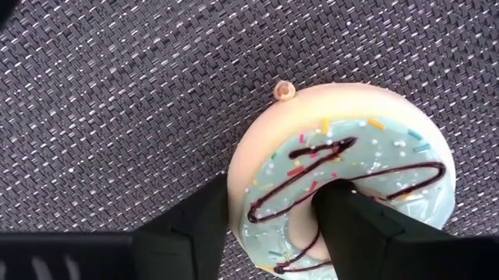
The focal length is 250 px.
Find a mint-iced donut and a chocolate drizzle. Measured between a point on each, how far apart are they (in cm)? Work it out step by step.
Mint-iced donut: at (366, 148), depth: about 8.2 cm
Chocolate drizzle: at (338, 146), depth: about 8.1 cm
Gap across the image: about 1.0 cm
Depth gap = 8.2 - 8.1 = 0.1 cm
Distance = sqrt(gap across the image^2 + depth gap^2) = sqrt(1.0^2 + 0.1^2) = 1.0 cm
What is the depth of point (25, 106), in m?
0.10
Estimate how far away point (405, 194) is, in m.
0.09
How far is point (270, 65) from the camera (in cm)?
9.9
